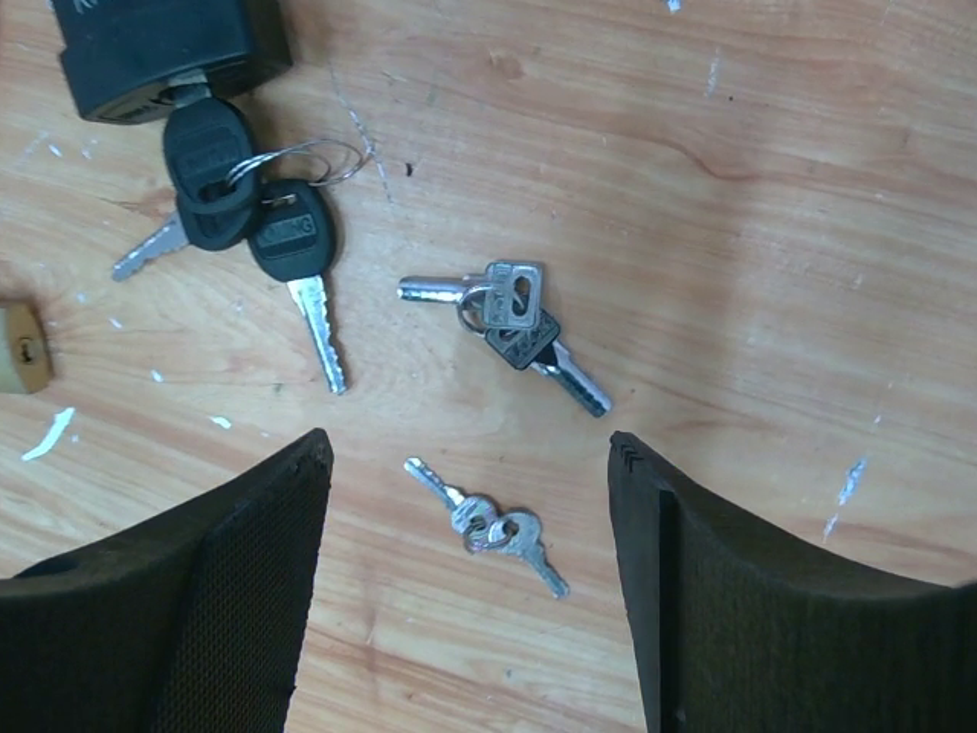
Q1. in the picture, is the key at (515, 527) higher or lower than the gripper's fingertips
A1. lower

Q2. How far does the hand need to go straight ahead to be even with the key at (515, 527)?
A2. 0.4 in

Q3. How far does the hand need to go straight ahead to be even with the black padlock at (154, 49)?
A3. 2.9 in

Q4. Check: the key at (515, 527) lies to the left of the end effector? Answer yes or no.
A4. no

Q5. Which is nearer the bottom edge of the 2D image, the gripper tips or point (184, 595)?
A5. point (184, 595)

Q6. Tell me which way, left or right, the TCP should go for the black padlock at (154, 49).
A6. left

